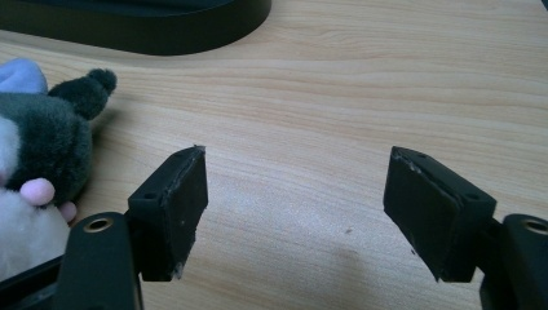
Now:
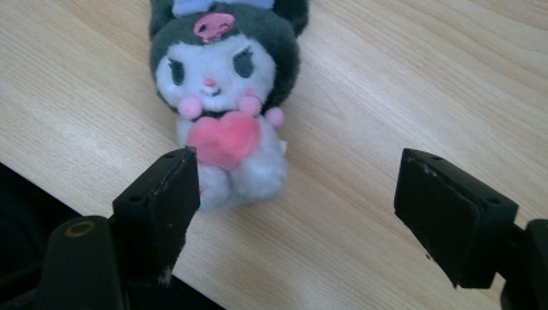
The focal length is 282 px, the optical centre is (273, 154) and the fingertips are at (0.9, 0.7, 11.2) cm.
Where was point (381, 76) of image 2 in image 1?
[218, 134]
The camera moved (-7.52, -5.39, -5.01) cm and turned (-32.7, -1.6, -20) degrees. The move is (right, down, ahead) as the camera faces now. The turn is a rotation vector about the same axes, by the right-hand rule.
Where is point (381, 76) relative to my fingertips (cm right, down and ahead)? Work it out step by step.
Match in image 1: (218, 134)
Lens distortion: small
Corrected for the turn = (218, 134) rotated by (32.7, 1.6, 20) degrees = (259, -76)
Disparity in y = -76 - 76 = -152 px
Pixels from centre = -76 - 154 = -230 px
Depth = (focal length * move down - pixels from centre * move ahead) / disparity = (282 * (-5.39) - (-230) * (-5.01)) / (-152) = (-1519.98 - 1152.3) / (-152) = -2672.28 / (-152) = 17.6 cm
Right of the camera = (x - centre x) * depth / focal length = (381 - 273) * 17.6 / 282 = 6.7 cm
Down from the camera = (y - centre y) * depth / focal length = (76 - 154) * 17.6 / 282 = -4.9 cm
From the fingertips = (right, down, depth) - fingertips = (6.7, -4.9, 17.6) - (0.9, 0.7, 11.2) = (5.8, -5.6, 6.4) cm
Is that point where the fingertips would close? no
